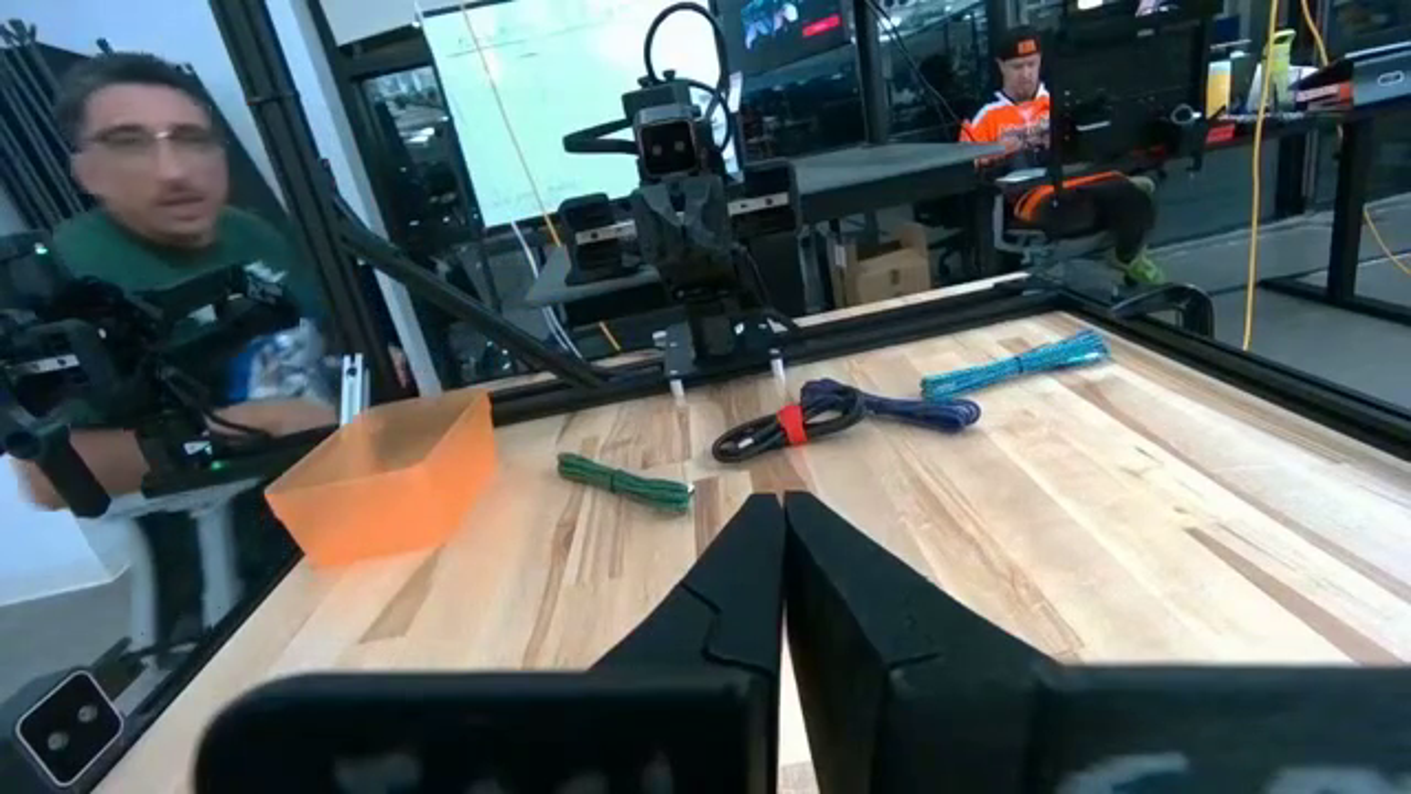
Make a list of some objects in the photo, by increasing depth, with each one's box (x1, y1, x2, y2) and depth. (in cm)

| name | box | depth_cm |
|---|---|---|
| orange plastic bin | [265, 388, 496, 565] | 49.3 |
| green cable bundle | [558, 452, 692, 514] | 51.9 |
| dark blue cable bundle | [800, 379, 981, 432] | 53.2 |
| black cable bundle | [712, 386, 866, 463] | 58.4 |
| light blue cable bundle | [922, 331, 1109, 401] | 60.6 |
| computer monitor | [1045, 2, 1210, 165] | 203.5 |
| whiteboard | [421, 0, 719, 225] | 286.8 |
| cardboard box | [831, 223, 933, 307] | 332.5 |

